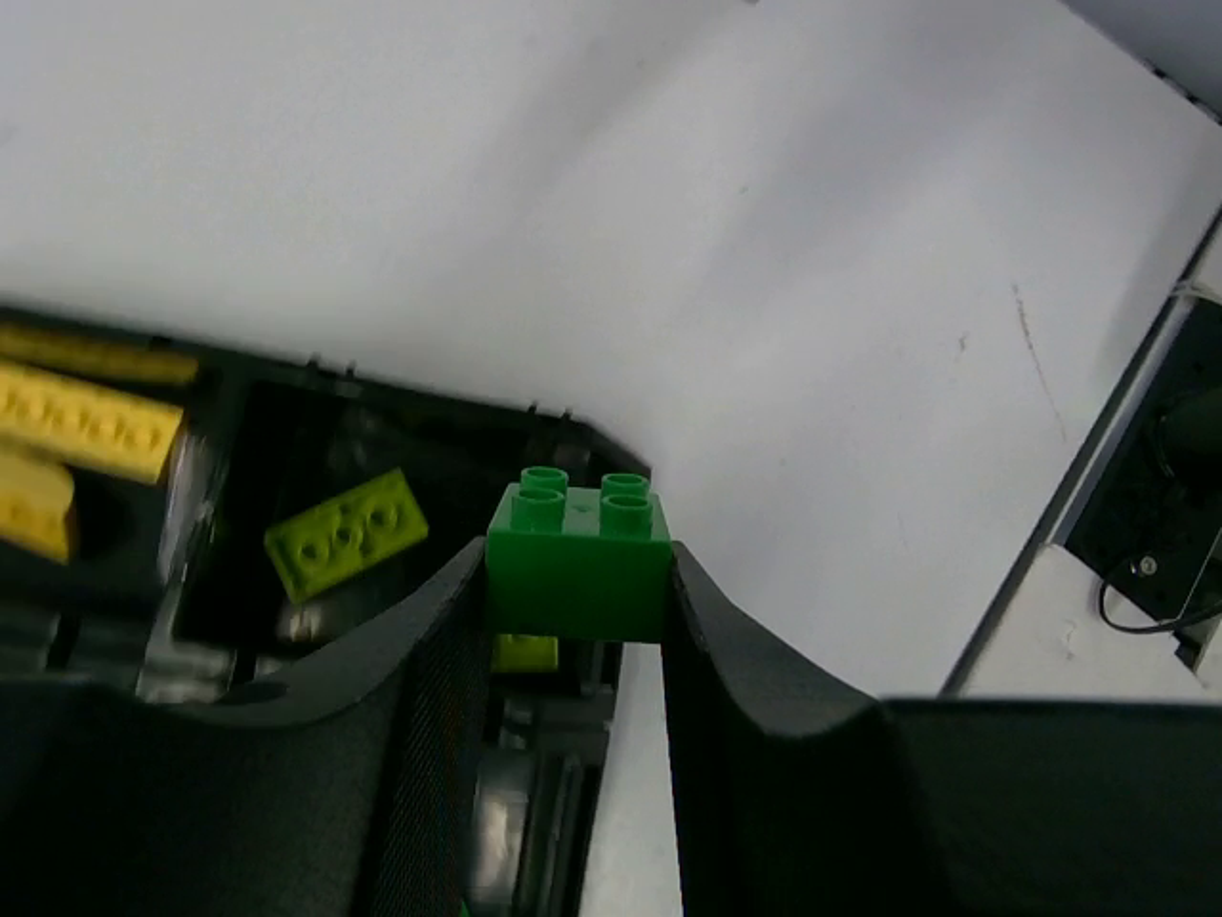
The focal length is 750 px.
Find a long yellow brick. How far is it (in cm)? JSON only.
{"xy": [35, 488], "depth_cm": 31.4}
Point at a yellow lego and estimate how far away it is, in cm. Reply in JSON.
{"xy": [121, 434], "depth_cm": 32.5}
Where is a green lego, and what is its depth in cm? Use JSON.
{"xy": [575, 554], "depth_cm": 12.9}
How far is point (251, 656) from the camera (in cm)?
26.9
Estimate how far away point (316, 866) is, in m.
0.06
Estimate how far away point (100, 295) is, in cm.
35.9
